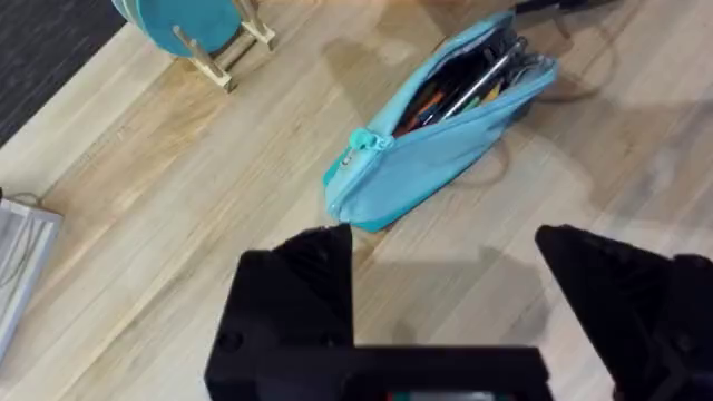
Of pixel (690, 209) and pixel (160, 51), nearest the camera position is pixel (690, 209).
Between pixel (134, 384) and the light wooden stand at (235, 56), the lens is nearest to pixel (134, 384).
The camera depth at pixel (555, 218) is 376 millimetres.
Taking depth into account, pixel (160, 51) and pixel (690, 209) are 567 millimetres apart.
The actual distance between the light wooden stand at (235, 56) and pixel (555, 218) is close to 371 millimetres.
